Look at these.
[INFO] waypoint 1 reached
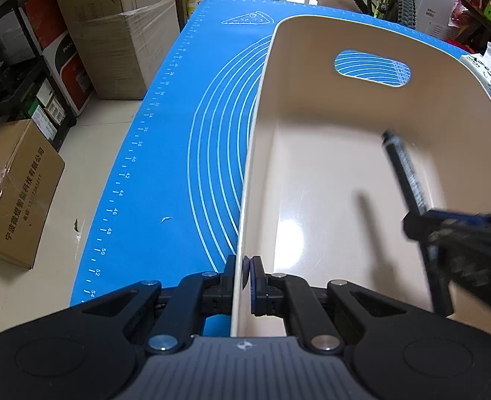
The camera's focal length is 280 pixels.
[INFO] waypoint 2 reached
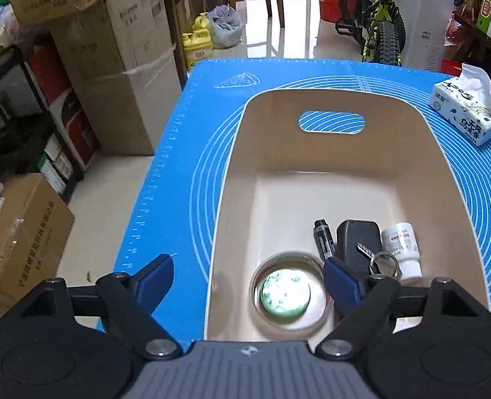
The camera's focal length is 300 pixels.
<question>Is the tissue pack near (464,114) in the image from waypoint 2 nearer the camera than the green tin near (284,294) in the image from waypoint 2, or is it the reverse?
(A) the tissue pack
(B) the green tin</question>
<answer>(B)</answer>
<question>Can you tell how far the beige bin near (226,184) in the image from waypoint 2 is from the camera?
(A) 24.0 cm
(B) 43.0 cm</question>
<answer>(A)</answer>
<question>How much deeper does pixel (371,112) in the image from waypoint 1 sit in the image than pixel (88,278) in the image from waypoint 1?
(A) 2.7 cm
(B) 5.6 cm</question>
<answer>(B)</answer>
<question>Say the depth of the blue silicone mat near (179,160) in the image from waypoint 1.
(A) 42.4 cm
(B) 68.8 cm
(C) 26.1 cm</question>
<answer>(C)</answer>
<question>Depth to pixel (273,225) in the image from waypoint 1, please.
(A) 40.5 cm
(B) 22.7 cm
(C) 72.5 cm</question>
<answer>(B)</answer>
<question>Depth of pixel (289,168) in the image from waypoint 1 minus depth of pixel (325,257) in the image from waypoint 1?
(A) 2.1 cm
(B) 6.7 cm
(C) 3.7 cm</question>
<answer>(C)</answer>
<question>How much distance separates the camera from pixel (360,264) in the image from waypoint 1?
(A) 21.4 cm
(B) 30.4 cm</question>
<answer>(A)</answer>
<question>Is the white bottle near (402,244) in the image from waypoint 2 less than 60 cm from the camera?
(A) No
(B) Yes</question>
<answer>(B)</answer>
